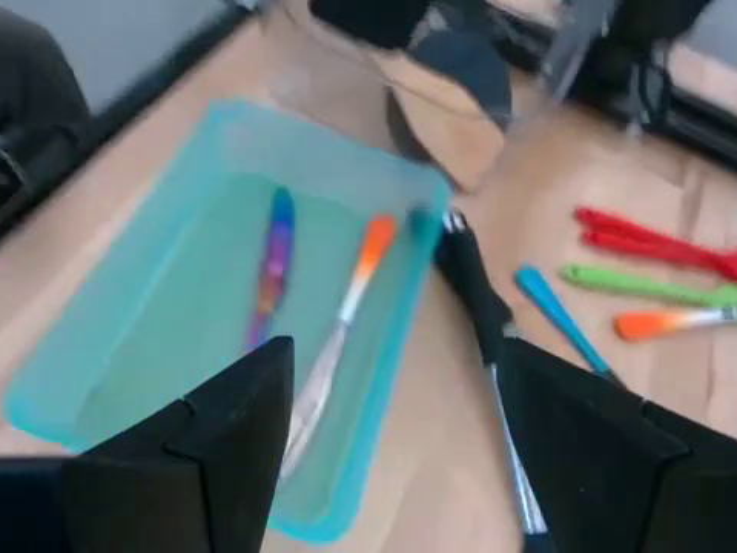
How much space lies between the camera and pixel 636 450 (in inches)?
2.48

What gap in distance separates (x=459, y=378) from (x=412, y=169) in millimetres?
158

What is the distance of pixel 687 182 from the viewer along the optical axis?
20.34 inches

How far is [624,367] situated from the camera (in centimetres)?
39.8

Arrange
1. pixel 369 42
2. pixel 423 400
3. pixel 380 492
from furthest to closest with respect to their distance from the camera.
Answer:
1. pixel 423 400
2. pixel 380 492
3. pixel 369 42

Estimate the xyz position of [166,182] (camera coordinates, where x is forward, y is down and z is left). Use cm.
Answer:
(35.1, -6.8, 14.5)

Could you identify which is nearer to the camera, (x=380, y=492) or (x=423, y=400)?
(x=380, y=492)

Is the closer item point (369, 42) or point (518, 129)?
point (369, 42)

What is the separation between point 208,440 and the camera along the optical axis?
0.203 ft

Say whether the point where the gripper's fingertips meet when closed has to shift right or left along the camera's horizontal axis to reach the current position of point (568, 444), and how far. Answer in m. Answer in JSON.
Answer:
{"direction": "right", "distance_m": 0.024}

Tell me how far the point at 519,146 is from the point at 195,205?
12.31 inches

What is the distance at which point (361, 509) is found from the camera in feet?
1.021

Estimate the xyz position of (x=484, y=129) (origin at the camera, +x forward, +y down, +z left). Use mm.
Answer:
(441, -129, -102)

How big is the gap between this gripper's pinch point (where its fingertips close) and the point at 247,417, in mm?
45

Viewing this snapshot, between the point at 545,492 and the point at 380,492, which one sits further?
the point at 380,492

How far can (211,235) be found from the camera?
38.1cm

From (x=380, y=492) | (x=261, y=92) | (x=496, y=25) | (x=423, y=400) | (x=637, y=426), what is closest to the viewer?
(x=637, y=426)

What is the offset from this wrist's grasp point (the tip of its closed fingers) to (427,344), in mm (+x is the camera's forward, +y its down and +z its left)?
(264, 33, -36)

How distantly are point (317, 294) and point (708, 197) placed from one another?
1.371 feet

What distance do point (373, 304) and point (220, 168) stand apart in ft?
0.553

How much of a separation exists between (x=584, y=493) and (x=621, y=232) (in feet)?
1.413

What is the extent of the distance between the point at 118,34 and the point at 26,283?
27.3 centimetres

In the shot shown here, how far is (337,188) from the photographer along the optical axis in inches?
16.18

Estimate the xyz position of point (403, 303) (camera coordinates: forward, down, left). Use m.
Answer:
(0.382, 0.020, -0.026)

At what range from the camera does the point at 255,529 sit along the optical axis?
0.261ft

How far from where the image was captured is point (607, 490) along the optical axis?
0.228 ft

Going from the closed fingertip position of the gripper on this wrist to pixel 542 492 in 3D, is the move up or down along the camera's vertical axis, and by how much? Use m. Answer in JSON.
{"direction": "down", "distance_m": 0.020}
